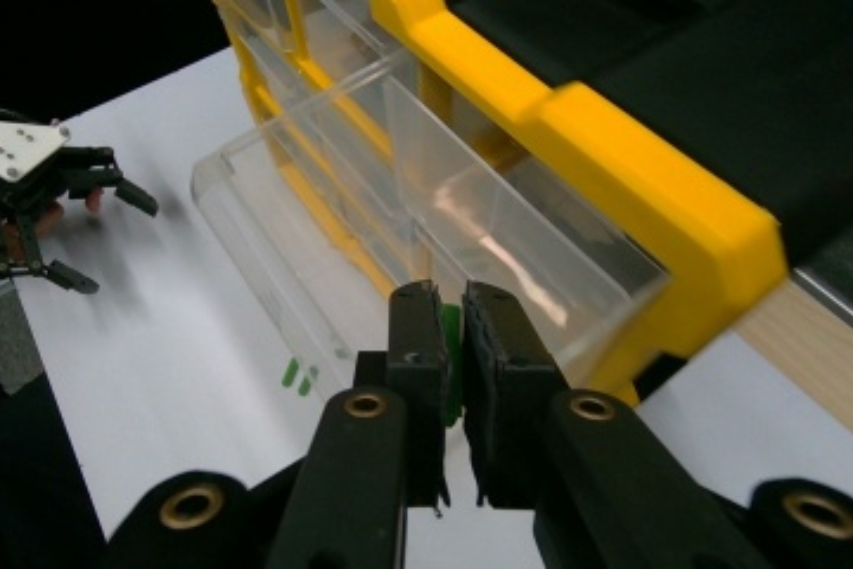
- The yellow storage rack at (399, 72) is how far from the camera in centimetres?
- Around 19 centimeters
